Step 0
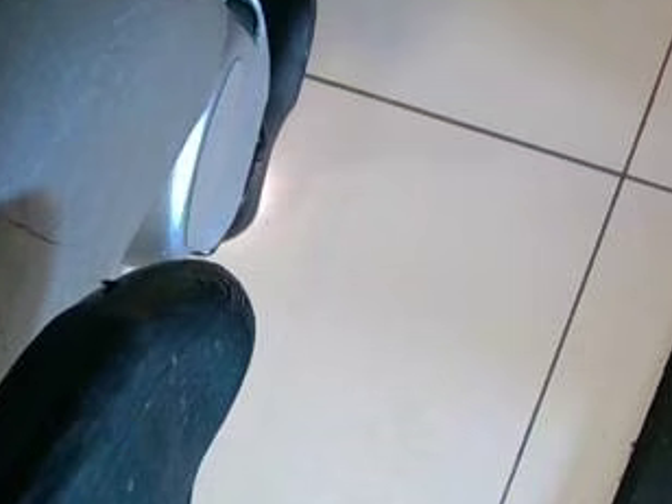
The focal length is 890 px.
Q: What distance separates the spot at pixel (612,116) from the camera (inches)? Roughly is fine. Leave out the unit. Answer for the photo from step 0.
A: 23
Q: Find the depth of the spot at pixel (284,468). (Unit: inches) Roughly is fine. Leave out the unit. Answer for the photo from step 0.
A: 26
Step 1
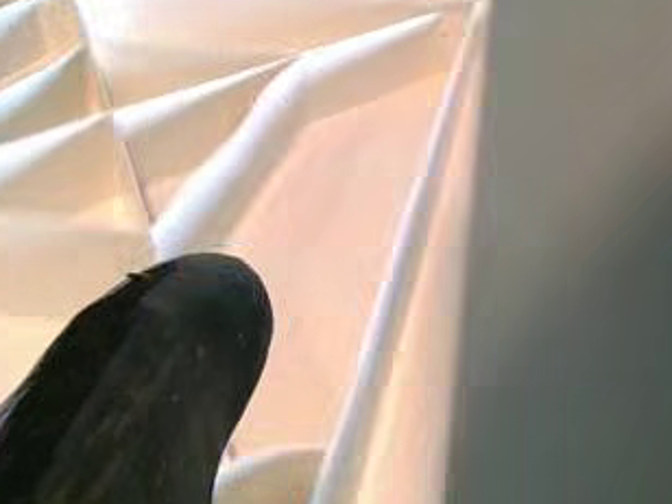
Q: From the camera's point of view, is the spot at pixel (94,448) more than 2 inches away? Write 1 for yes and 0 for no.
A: 1
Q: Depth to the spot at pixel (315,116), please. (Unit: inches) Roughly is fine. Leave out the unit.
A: 13
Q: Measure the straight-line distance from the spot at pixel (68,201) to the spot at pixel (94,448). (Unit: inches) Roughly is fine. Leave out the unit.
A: 8
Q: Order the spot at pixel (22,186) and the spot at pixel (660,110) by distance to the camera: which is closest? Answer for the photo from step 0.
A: spot at pixel (22,186)
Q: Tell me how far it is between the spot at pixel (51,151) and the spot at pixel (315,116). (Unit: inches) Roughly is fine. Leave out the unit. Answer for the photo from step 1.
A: 4
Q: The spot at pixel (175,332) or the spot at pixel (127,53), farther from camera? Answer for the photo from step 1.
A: spot at pixel (127,53)
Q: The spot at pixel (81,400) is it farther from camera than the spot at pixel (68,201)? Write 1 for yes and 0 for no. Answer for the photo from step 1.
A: 0
